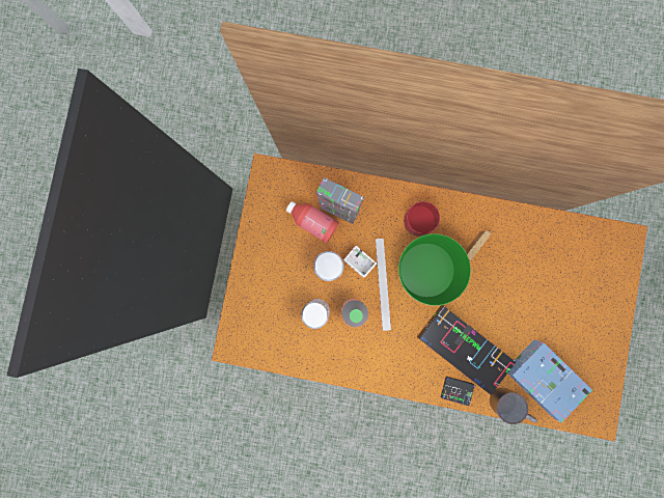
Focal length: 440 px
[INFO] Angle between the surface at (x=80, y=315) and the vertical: 0 degrees
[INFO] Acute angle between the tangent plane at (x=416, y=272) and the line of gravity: 90 degrees
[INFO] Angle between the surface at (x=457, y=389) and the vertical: 90 degrees
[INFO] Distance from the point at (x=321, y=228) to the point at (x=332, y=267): 4.5 inches
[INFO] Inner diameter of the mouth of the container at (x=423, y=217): 3.2 inches
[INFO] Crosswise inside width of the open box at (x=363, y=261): 1.7 inches
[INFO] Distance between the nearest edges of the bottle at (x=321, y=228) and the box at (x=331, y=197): 0.4 inches
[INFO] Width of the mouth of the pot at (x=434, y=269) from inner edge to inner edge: 6.8 inches
